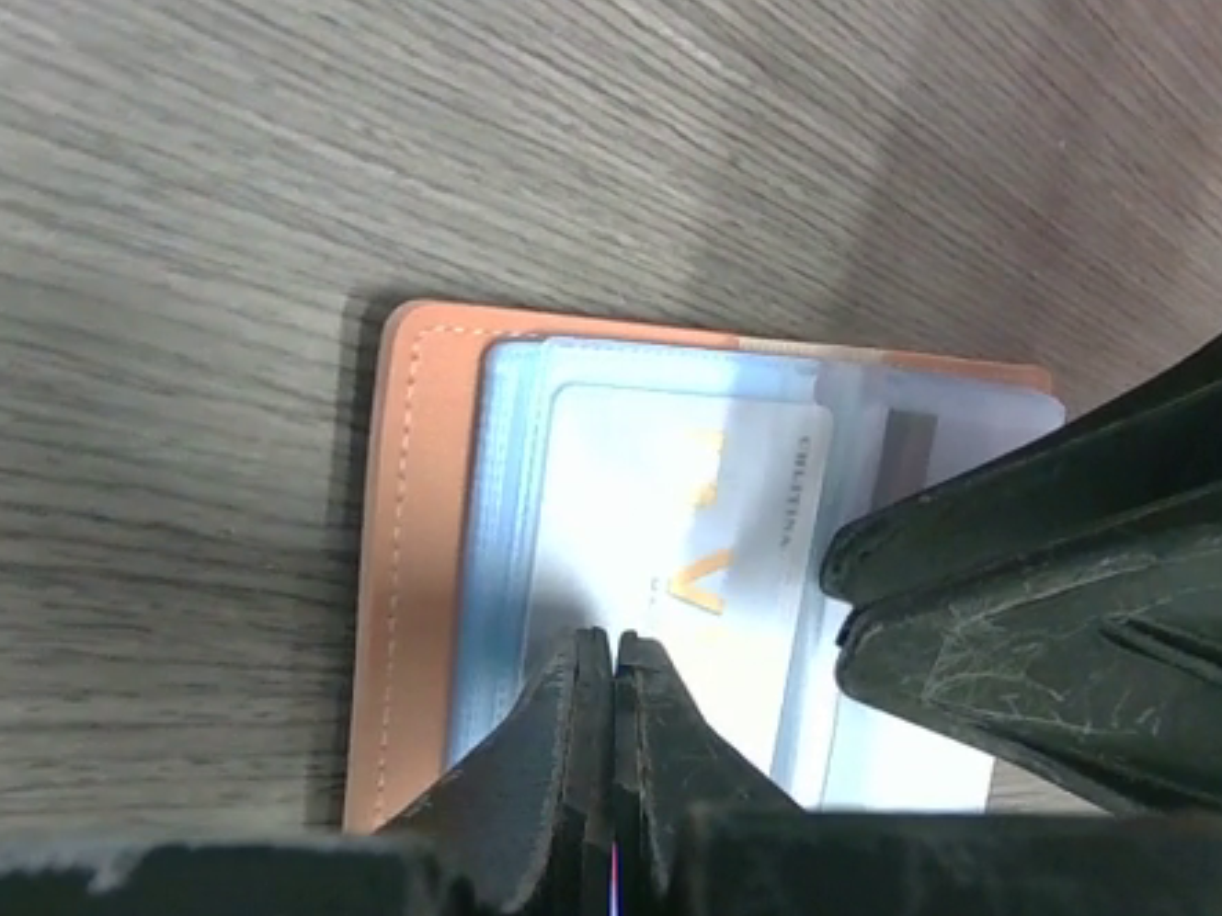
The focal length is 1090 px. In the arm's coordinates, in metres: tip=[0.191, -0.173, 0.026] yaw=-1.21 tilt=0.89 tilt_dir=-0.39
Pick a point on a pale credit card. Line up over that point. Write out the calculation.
Pale credit card: pixel (679, 498)
Spot straight below the gripper: (543, 635)
Error right in the picture ~ 0.020 m
Error up in the picture ~ 0.019 m
Picture right, in the arm's axes = (cos(yaw), sin(yaw)) = (cos(-1.21), sin(-1.21)) = (0.353, -0.936)
Picture up, in the arm's axes = (-sin(yaw), cos(yaw)) = (0.936, 0.353)
Move = error right * picture right + error up * picture up = 0.020 * (0.353, -0.936) + 0.019 * (0.936, 0.353) = (0.025, -0.012) m
Goal = tip + move = (0.191, -0.173) + (0.025, -0.012) = (0.216, -0.185) m
Distance to move = sqrt(0.025**2 + (-0.012)**2) = 0.028 m
Lined up to begin with (within 0.02 m)? 0.028 >= 0.02, so no
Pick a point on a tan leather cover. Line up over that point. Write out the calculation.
Tan leather cover: pixel (437, 340)
Spot straight below the gripper: (543, 635)
Error right in the picture ~ -0.019 m
Error up in the picture ~ 0.044 m
Picture right, in the arm's axes = (cos(yaw), sin(yaw)) = (cos(-1.21), sin(-1.21)) = (0.353, -0.936)
Picture up, in the arm's axes = (-sin(yaw), cos(yaw)) = (0.936, 0.353)
Move = error right * picture right + error up * picture up = -0.019 * (0.353, -0.936) + 0.044 * (0.936, 0.353) = (0.034, 0.033) m
Goal = tip + move = (0.191, -0.173) + (0.034, 0.033) = (0.225, -0.140) m
Distance to move = sqrt(0.034**2 + 0.033**2) = 0.047 m
Lined up to begin with (within 0.02 m)? 0.047 >= 0.02, so no
